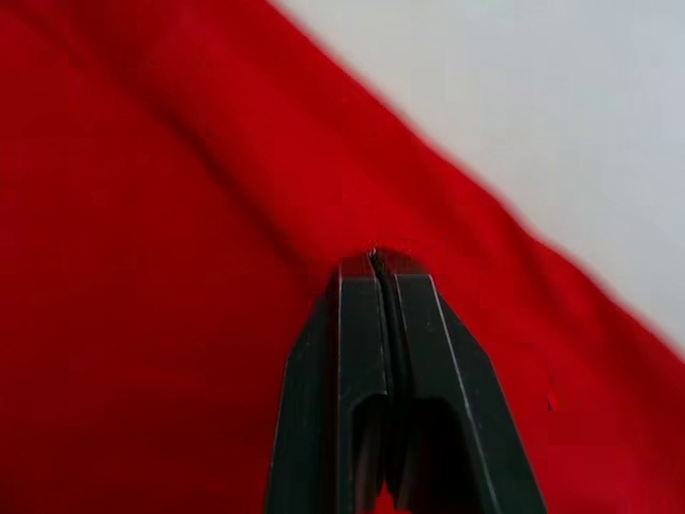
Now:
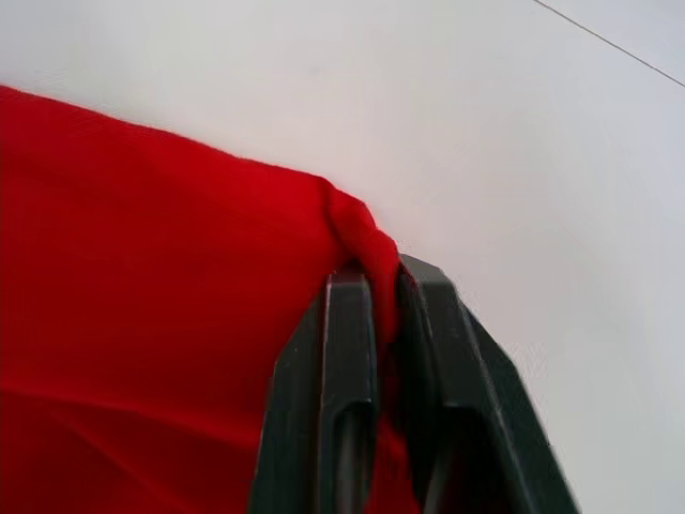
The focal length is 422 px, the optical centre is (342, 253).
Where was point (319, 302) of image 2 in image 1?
on the gripper
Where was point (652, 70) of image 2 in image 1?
out of view
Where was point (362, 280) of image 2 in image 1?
on the gripper
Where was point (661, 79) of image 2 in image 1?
out of view
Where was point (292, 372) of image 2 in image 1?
on the gripper
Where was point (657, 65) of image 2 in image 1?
out of view
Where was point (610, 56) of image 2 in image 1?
out of view
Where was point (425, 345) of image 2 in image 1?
on the gripper
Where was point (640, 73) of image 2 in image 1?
out of view
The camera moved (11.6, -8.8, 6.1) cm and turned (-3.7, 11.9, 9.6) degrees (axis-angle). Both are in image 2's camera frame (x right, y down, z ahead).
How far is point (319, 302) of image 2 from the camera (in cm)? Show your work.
Same point in image 1: it moves with the camera, so can't triangulate
Depth by eye ≈ 7.0 cm
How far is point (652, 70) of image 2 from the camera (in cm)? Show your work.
Same point in image 1: out of view, so can't triangulate
Depth by eye ≈ 15.9 cm
